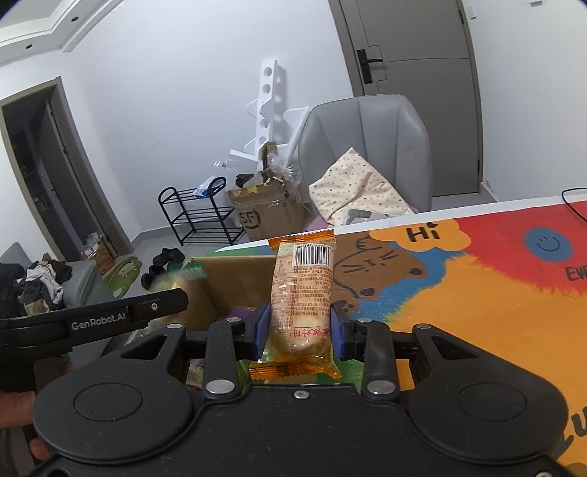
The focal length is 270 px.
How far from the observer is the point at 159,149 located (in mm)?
1991

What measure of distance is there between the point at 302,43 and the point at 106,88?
176.2 centimetres

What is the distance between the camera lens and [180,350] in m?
0.078

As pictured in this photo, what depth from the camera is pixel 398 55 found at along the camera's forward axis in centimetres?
137.1

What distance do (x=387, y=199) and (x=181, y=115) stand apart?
5.641 feet

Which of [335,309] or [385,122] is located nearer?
[335,309]

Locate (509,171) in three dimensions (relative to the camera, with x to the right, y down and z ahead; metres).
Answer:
(1.237, -0.421, 1.244)

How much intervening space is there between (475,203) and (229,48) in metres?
2.045

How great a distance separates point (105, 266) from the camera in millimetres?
2293

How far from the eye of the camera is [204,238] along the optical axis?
7.360 feet

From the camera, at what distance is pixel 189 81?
1640mm

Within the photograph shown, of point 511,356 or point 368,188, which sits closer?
point 511,356

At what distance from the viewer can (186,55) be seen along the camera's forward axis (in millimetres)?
1518

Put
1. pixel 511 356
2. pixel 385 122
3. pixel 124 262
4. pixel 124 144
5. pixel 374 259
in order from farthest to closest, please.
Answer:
pixel 124 262 > pixel 124 144 > pixel 385 122 > pixel 374 259 > pixel 511 356

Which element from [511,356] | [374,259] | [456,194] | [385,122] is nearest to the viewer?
[511,356]

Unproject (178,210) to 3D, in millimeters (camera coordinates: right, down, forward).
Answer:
(-1120, -290, 2308)

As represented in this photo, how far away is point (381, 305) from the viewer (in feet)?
1.057

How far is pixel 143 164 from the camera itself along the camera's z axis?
6.890 feet

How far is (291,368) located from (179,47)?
86.57 inches

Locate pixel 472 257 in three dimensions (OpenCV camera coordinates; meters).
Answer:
(0.245, 0.023, 0.337)

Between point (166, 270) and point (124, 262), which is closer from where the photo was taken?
point (166, 270)

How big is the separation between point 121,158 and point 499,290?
2786 mm

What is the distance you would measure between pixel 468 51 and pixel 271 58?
132.4 centimetres
